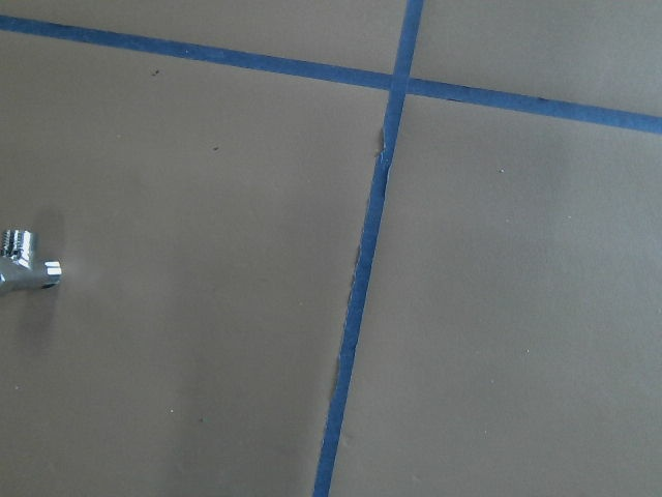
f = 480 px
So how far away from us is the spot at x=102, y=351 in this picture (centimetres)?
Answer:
32.7 cm
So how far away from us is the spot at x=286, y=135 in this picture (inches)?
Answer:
12.5 in
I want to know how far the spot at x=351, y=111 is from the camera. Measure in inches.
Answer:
12.4 in
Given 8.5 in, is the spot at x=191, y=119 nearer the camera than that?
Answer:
no
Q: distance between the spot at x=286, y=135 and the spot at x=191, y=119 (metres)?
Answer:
0.065 m
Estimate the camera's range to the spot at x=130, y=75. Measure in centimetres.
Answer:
32.6 cm
